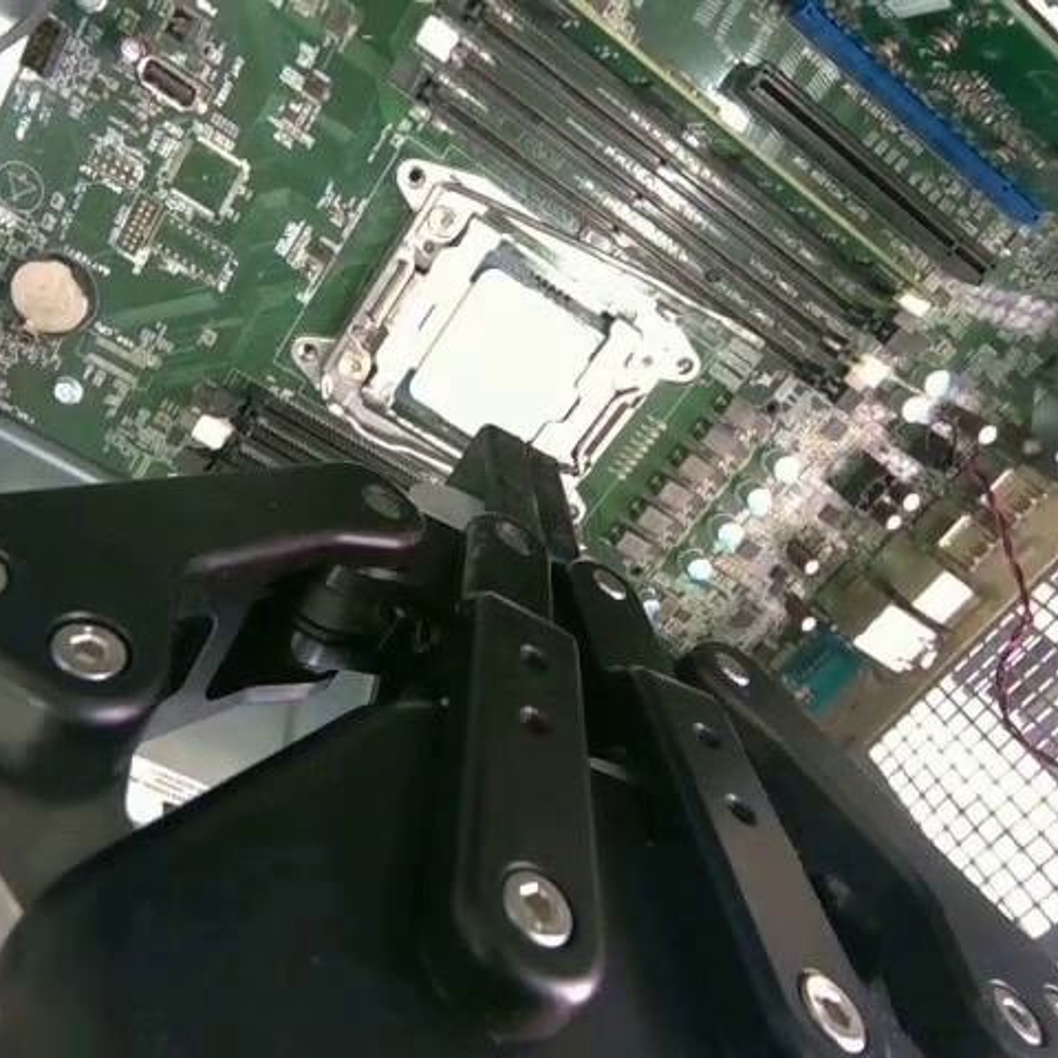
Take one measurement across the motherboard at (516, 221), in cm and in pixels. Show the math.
Physical span ≈ 30.4 cm
Edge pixels: (23, 59), (1037, 392)
Span in pixels = √((1037 - 23)² + (392 - 59)²) = 1067 px
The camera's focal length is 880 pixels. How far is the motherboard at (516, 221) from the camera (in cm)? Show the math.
Distance from the camera = focal length × physical span / span in pixels = 880 × 30.4 / 1067 = 25.1 cm
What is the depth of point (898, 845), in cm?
9.4
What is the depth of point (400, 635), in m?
0.112
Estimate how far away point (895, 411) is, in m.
0.269
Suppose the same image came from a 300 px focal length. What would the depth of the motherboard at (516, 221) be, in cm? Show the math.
Distance from the camera = focal length × physical span / span in pixels = 300 × 30.4 / 1067 = 8.5 cm
